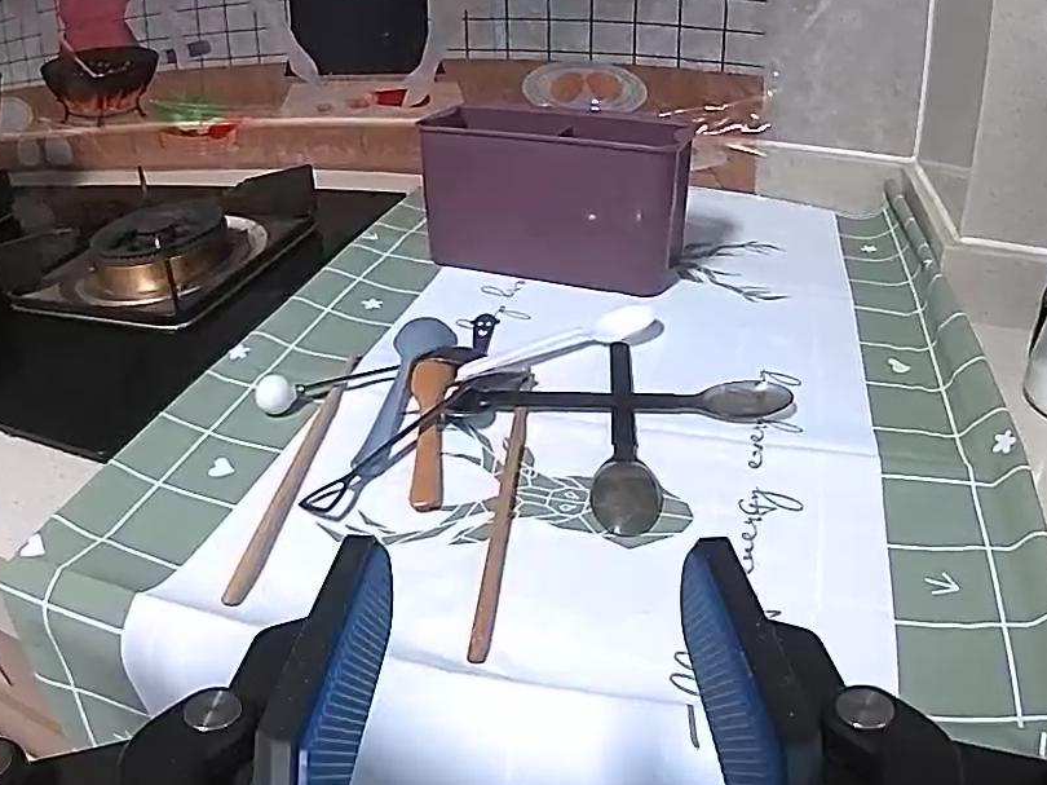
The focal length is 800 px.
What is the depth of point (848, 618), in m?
0.291
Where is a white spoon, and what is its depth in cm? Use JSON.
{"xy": [628, 322], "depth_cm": 50.2}
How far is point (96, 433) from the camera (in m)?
0.404
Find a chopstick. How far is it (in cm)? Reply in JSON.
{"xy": [513, 445], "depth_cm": 39.4}
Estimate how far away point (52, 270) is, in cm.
59.1
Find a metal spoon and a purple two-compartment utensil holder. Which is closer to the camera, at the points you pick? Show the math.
Metal spoon: pixel (621, 492), depth ≈ 36.4 cm
Purple two-compartment utensil holder: pixel (528, 194), depth ≈ 53.9 cm
Compare the depths: 36.4 < 53.9
Answer: metal spoon
